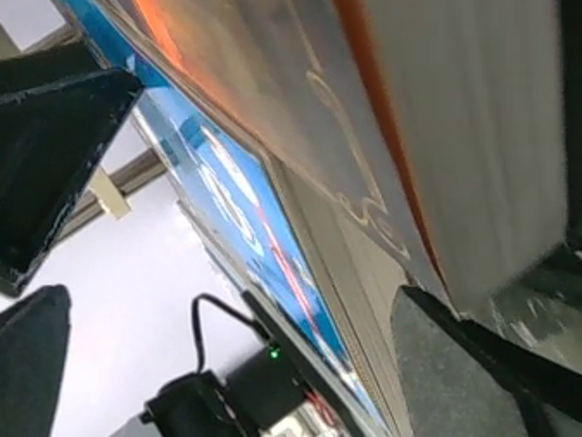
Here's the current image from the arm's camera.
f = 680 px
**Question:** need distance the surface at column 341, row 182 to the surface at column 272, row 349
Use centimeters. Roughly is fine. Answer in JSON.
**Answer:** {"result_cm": 54}

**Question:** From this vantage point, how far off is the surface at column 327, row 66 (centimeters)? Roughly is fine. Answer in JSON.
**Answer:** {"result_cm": 7}

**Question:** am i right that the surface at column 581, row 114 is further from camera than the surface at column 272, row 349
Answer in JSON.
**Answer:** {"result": false}

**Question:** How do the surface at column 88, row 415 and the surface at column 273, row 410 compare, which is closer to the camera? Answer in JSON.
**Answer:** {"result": "surface at column 273, row 410"}

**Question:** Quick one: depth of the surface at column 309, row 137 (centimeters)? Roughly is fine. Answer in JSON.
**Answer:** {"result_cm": 9}

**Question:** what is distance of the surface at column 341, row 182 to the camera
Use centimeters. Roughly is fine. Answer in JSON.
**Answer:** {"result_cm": 9}

